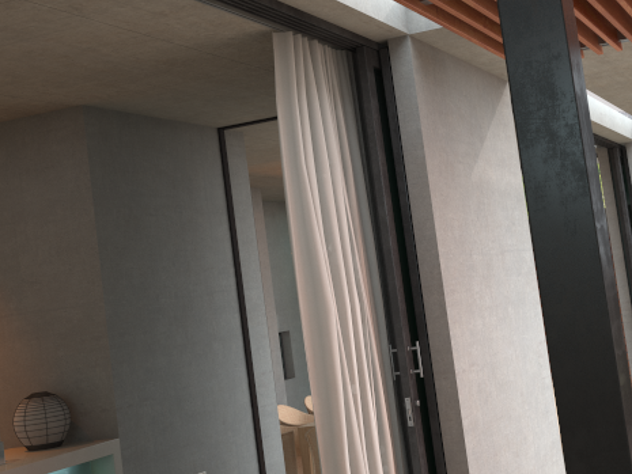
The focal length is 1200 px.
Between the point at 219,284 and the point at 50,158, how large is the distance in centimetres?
176

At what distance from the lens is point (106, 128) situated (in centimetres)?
767

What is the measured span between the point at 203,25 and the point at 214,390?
341 centimetres

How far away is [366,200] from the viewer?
21.7ft

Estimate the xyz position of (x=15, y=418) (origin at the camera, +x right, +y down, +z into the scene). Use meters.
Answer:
(-1.78, 1.08, 7.25)

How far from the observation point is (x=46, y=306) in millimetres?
7547

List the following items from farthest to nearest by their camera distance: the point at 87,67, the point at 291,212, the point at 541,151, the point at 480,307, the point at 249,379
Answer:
the point at 249,379, the point at 480,307, the point at 87,67, the point at 291,212, the point at 541,151

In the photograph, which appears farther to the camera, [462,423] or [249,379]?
[249,379]

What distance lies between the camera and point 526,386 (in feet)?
25.7

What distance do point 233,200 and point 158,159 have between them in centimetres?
107

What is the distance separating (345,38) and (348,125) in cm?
54

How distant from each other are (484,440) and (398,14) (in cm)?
243

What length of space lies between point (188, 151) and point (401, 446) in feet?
9.86

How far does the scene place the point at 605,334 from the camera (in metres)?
2.21

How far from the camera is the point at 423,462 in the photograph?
6.43 meters

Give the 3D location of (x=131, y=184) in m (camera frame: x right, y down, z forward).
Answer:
(-1.20, -0.35, 7.84)

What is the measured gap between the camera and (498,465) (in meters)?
6.98

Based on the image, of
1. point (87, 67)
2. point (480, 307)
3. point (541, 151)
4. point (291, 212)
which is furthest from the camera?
point (480, 307)

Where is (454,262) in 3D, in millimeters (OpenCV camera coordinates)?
(783, 144, 6769)

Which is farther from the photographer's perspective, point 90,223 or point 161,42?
point 90,223

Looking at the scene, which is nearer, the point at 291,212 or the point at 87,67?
the point at 291,212

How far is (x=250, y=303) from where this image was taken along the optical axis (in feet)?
30.1

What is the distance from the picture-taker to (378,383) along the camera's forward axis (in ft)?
21.0
